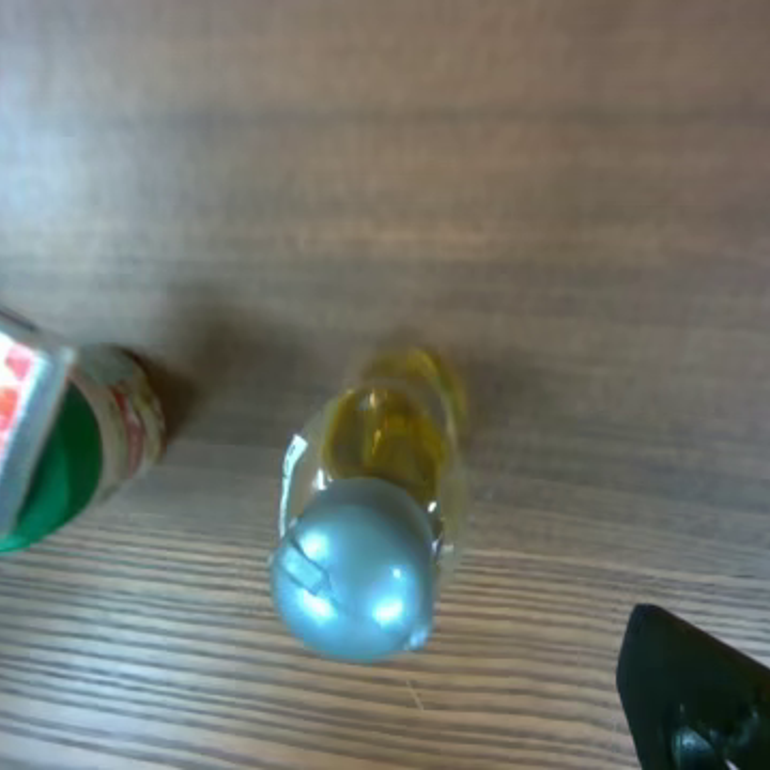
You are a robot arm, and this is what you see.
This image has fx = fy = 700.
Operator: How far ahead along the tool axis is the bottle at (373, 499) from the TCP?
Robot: 4.1 cm from the fingertips.
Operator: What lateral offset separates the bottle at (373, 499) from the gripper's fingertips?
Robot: Maybe 1.5 cm right.
